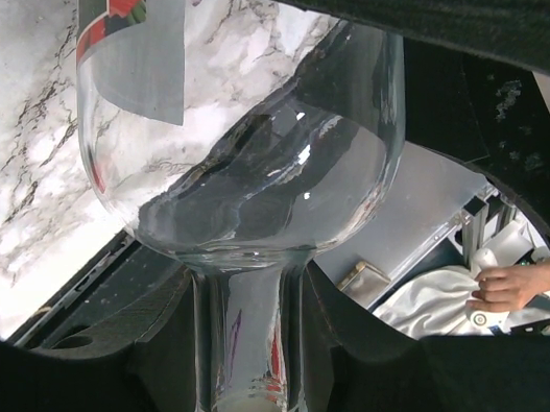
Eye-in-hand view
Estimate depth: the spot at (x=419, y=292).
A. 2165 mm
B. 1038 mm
B
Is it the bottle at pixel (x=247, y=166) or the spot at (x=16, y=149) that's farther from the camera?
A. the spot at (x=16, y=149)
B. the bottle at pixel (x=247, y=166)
A
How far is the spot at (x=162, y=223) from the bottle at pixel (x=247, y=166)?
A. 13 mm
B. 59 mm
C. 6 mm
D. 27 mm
D
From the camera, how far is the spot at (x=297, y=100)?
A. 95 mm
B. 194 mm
A
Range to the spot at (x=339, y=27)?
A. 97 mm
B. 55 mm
A
